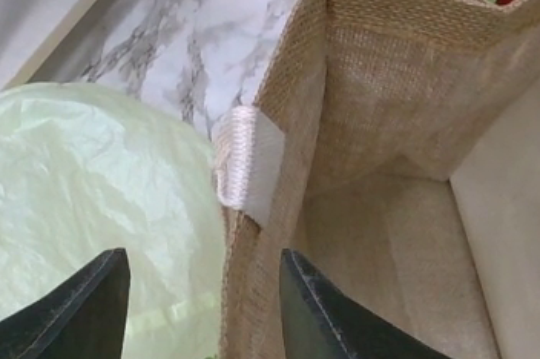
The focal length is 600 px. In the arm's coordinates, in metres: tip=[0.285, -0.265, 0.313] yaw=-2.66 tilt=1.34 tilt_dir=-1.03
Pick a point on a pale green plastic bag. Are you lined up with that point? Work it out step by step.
Pale green plastic bag: pixel (52, 174)
Where the gripper would land, going straight down: (238, 313)
Error right in the image ≈ -0.134 m
Error up in the image ≈ 0.119 m
Image right, in the arm's axes = (cos(yaw), sin(yaw)) = (cos(-2.66), sin(-2.66)) = (-0.886, -0.463)
Image up, in the arm's axes = (-sin(yaw), cos(yaw)) = (0.463, -0.886)
Move = error right × image right + error up × image up = -0.134 × (-0.886, -0.463) + 0.119 × (0.463, -0.886) = (0.174, -0.043) m
New position = tip + move = (0.285, -0.265) + (0.174, -0.043) = (0.459, -0.308) m
Length of the move = √(0.174² + (-0.043)²) = 0.179 m
Lined up (within 0.02 m)? 0.179 ≥ 0.02, so no
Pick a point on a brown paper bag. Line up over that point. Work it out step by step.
Brown paper bag: pixel (390, 77)
Where the gripper would land, going straight down: (238, 313)
Error right in the image ≈ 0.061 m
Error up in the image ≈ 0.111 m
Image right, in the arm's axes = (cos(yaw), sin(yaw)) = (cos(-2.66), sin(-2.66)) = (-0.886, -0.463)
Image up, in the arm's axes = (-sin(yaw), cos(yaw)) = (0.463, -0.886)
Move = error right × image right + error up × image up = 0.061 × (-0.886, -0.463) + 0.111 × (0.463, -0.886) = (-0.003, -0.127) m
New position = tip + move = (0.285, -0.265) + (-0.003, -0.127) = (0.282, -0.392) m
Length of the move = √((-0.003)² + (-0.127)²) = 0.127 m
Lined up already (within 0.02 m)? 0.127 ≥ 0.02, so no
